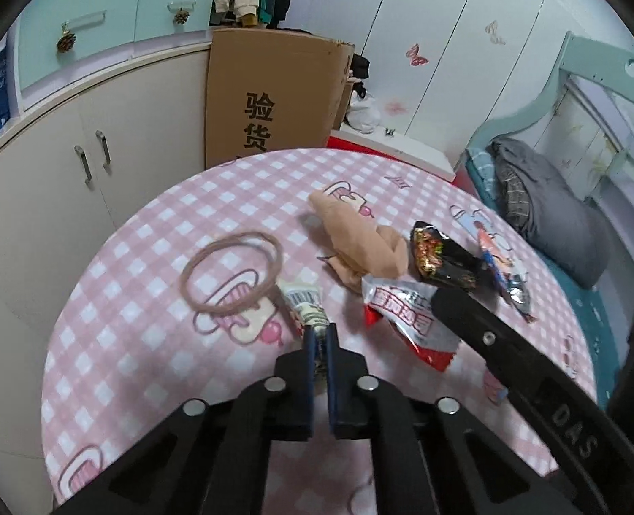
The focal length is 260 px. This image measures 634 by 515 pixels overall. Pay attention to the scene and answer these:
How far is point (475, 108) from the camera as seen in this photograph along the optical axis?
1.12 meters

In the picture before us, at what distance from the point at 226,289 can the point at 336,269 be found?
0.248 feet

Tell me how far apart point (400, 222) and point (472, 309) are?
148 mm

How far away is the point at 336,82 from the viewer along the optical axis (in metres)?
0.69

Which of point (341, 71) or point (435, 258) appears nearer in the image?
point (435, 258)

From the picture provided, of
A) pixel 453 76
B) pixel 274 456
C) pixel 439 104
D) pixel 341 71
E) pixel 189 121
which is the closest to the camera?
pixel 274 456

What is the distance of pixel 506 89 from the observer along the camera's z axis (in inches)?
37.34

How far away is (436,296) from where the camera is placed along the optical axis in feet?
0.39

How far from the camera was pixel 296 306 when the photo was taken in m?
0.14

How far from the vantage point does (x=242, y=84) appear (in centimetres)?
70.3

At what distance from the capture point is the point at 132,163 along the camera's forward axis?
569 mm

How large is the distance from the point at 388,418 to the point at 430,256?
157mm

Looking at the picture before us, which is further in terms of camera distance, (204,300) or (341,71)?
(341,71)

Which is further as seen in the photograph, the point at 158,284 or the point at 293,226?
the point at 293,226

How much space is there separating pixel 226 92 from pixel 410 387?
0.96m

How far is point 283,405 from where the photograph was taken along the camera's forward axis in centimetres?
7.1

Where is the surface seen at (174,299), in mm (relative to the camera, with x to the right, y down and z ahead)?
(-88, 25, 143)

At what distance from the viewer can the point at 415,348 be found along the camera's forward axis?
12.8 cm

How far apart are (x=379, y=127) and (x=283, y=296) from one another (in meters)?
1.46

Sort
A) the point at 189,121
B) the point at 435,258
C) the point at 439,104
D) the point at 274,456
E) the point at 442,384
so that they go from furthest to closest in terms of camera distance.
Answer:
1. the point at 439,104
2. the point at 189,121
3. the point at 435,258
4. the point at 442,384
5. the point at 274,456

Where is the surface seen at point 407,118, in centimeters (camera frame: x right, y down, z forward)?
(52.8, -81.5, 129.8)

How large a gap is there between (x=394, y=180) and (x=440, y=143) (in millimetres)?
1385

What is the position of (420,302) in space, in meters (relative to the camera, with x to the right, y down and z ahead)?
(0.056, 0.024, 0.133)
